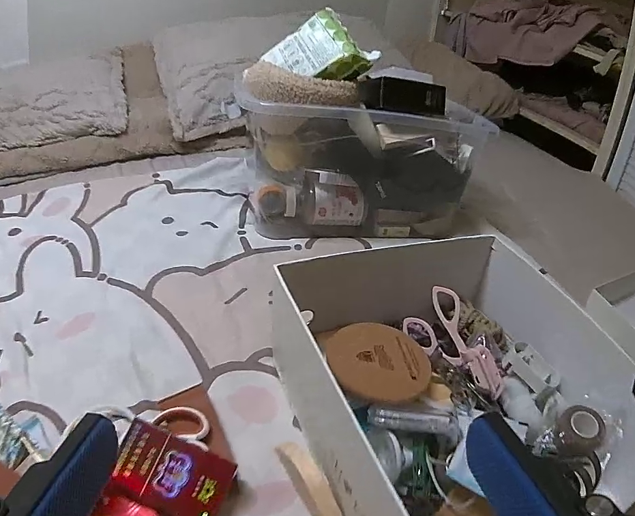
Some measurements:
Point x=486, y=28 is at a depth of 1.19m.
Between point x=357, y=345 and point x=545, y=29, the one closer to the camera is point x=357, y=345.
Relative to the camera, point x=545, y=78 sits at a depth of 1.17m.
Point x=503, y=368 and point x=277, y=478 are 0.24m apart.
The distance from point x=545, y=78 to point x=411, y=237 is 0.99m.
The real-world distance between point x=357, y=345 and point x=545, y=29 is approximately 1.24m.
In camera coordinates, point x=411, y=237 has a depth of 0.66m.
